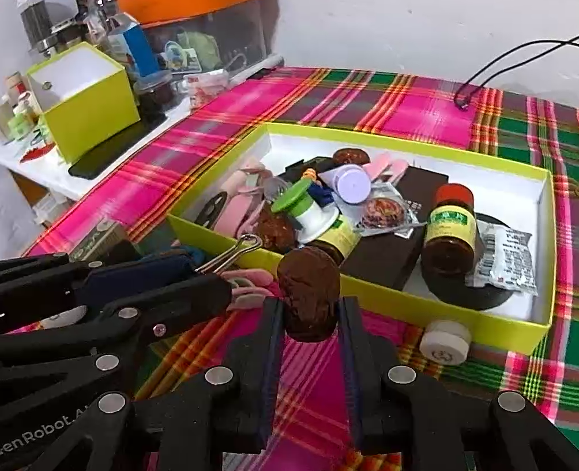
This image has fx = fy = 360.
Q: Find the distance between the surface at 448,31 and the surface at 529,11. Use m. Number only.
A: 0.150
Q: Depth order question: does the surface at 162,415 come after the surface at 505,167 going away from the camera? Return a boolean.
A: False
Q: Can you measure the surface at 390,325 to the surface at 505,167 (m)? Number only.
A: 0.163
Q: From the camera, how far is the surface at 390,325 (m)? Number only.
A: 0.209
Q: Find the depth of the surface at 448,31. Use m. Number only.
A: 0.486
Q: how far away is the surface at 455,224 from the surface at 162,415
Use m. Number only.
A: 0.174
